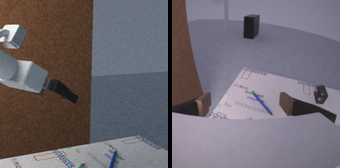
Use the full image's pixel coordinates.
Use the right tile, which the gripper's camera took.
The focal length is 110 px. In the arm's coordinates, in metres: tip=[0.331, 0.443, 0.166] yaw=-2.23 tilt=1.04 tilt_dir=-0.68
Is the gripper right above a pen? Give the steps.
Pen: at (262, 103)
Going straight down, the gripper lands at: (243, 140)
Offset right in the picture ≈ 0.063 m
Offset up in the picture ≈ 0.130 m
Picture right, in the arm's axes = (cos(yaw), sin(yaw)) = (cos(-2.23), sin(-2.23)) = (-0.612, -0.790)
Picture up, in the arm's axes = (-sin(yaw), cos(yaw)) = (0.790, -0.612)
Move = offset right × picture right + offset up × picture up = 0.063 × (-0.612, -0.790) + 0.130 × (0.790, -0.612) = (0.064, -0.129) m
New position = tip + move = (0.331, 0.443) + (0.064, -0.129) = (0.395, 0.314) m
Distance to move = √(0.064² + (-0.129)²) = 0.144 m
Lined up (within 0.02 m)? 0.144 ≥ 0.02, so no
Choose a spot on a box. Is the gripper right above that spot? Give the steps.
Box: at (320, 94)
Going straight down, the gripper lands at: (243, 140)
Offset right in the picture ≈ 0.283 m
Offset up in the picture ≈ 0.123 m
Picture right, in the arm's axes = (cos(yaw), sin(yaw)) = (cos(-2.23), sin(-2.23)) = (-0.612, -0.790)
Picture up, in the arm's axes = (-sin(yaw), cos(yaw)) = (0.790, -0.612)
Move = offset right × picture right + offset up × picture up = 0.283 × (-0.612, -0.790) + 0.123 × (0.790, -0.612) = (-0.076, -0.299) m
New position = tip + move = (0.331, 0.443) + (-0.076, -0.299) = (0.255, 0.144) m
Distance to move = √((-0.076)² + (-0.299)²) = 0.309 m
Lined up (within 0.02 m)? 0.309 ≥ 0.02, so no
